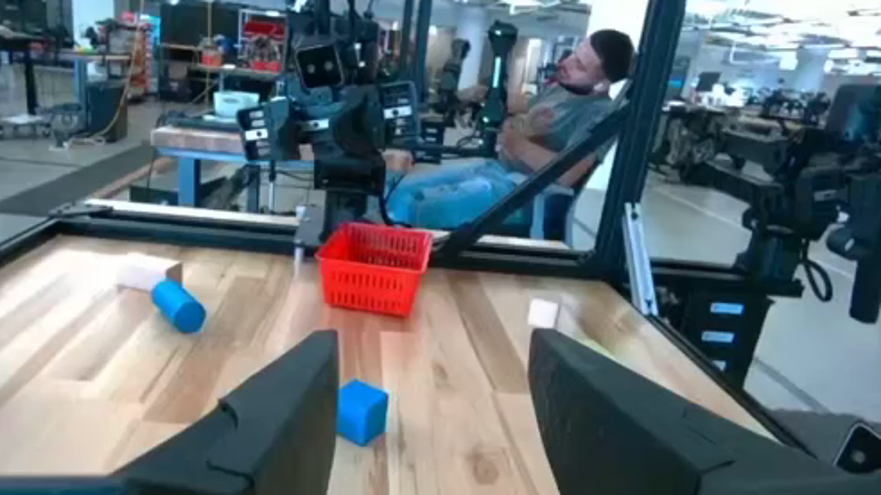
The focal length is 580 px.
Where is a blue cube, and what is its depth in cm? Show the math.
Position in the image: (363, 399)
Endpoints: (362, 382), (362, 443)
Apparent size = 443 - 382 = 61 px
Actual size: about 4.1 cm
Distance from the camera = focal length * actual size / apparent size = 580 * 4.1 / 61 = 39.0 cm
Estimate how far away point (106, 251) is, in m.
0.709
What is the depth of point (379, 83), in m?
0.611
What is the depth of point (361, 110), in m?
0.573
